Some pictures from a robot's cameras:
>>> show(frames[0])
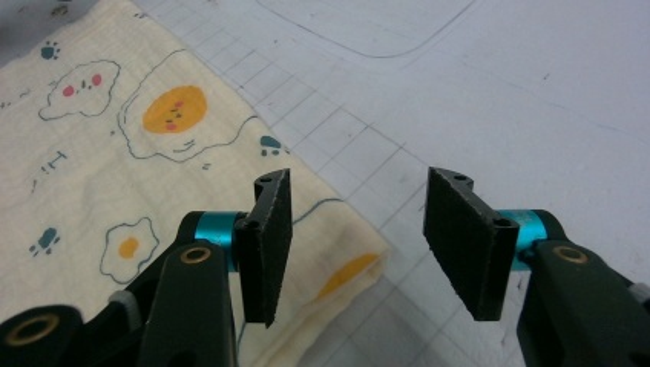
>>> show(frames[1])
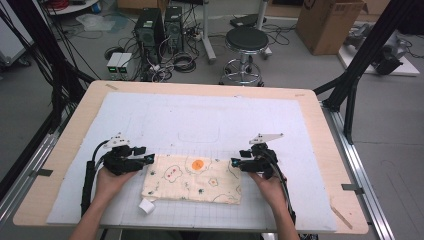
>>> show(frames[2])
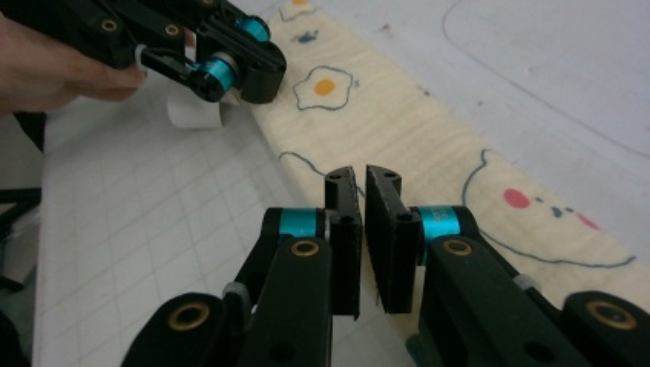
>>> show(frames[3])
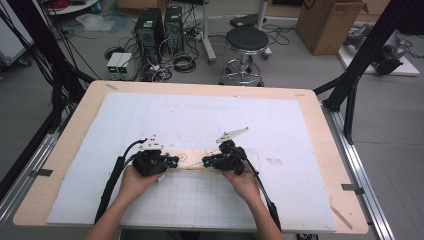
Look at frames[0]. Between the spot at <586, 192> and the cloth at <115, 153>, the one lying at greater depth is the cloth at <115, 153>.
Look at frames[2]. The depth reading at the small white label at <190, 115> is 20.1 cm.
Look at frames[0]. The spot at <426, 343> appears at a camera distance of 10.9 cm.
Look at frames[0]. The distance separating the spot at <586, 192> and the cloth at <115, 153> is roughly 21.7 cm.
